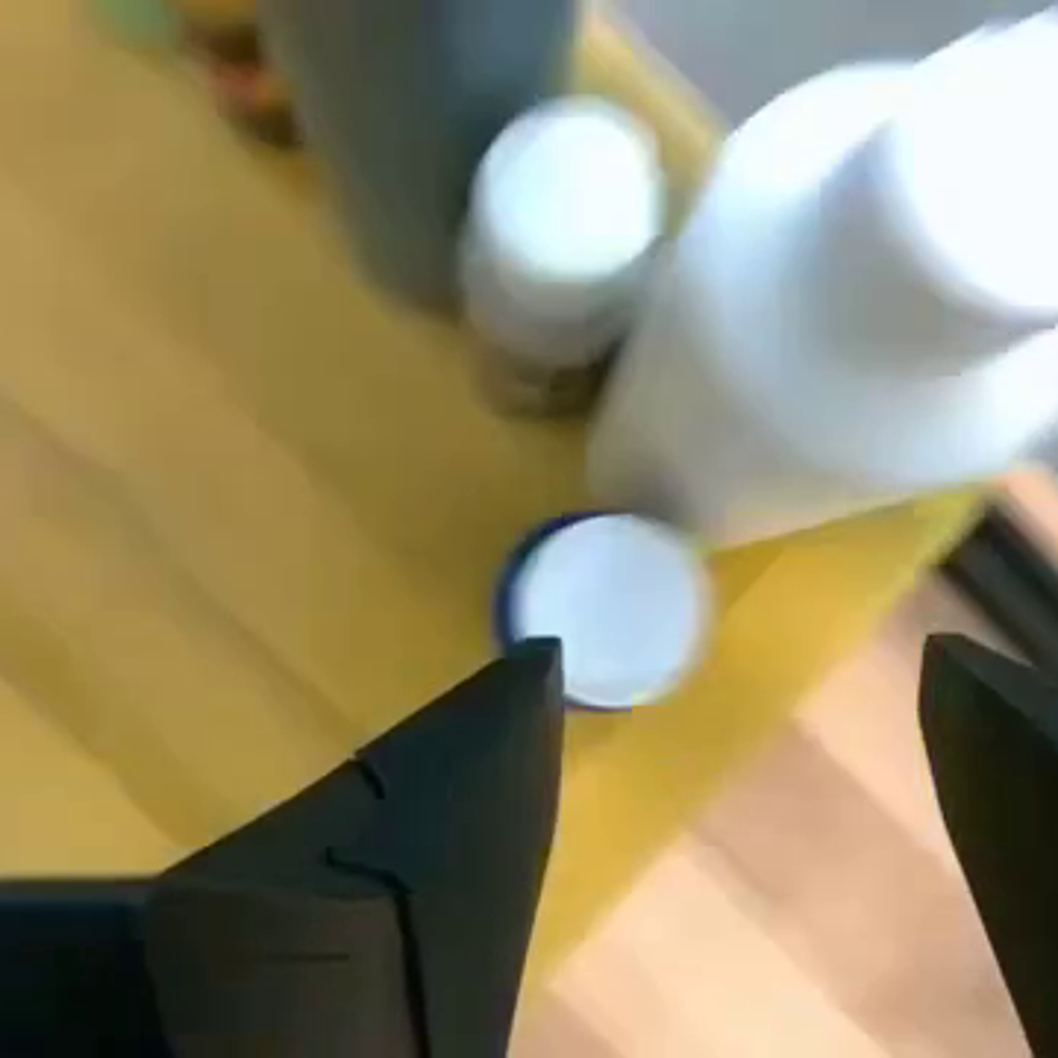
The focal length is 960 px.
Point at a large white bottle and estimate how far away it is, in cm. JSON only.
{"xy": [950, 201], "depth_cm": 7.9}
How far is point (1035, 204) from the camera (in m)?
0.079
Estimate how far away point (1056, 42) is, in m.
0.081
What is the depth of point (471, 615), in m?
0.226
